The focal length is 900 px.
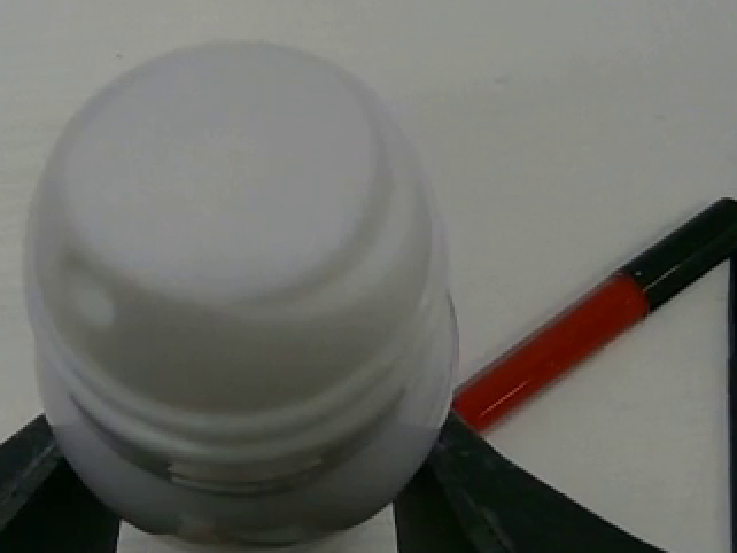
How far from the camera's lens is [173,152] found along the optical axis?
8.4 centimetres

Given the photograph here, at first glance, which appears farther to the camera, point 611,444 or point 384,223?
point 611,444

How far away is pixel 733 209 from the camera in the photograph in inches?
9.17

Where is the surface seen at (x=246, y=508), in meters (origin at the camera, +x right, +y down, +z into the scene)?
(-0.013, 0.025, 0.094)

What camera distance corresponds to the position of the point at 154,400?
0.083 metres

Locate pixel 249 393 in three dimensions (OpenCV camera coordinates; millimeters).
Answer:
(-11, 11, 83)

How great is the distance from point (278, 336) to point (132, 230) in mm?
17

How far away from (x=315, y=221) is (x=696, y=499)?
0.166 metres

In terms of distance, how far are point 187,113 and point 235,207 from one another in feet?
0.038

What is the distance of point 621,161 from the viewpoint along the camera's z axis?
24.5cm

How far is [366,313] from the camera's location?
0.085 metres

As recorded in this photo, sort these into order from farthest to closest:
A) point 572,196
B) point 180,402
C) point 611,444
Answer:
point 572,196
point 611,444
point 180,402

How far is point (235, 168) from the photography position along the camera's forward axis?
84 mm

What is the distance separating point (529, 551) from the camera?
0.262 feet

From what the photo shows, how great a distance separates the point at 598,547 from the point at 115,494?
0.051 m

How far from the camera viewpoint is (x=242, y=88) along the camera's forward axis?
0.089 m

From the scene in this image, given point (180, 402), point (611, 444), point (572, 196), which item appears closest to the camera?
point (180, 402)

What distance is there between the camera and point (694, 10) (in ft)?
0.876

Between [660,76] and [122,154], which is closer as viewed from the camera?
[122,154]

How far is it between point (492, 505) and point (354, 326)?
0.082ft

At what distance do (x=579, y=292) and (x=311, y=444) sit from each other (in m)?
0.153

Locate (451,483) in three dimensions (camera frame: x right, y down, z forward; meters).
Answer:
(0.009, 0.023, 0.100)

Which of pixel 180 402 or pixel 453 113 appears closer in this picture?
pixel 180 402
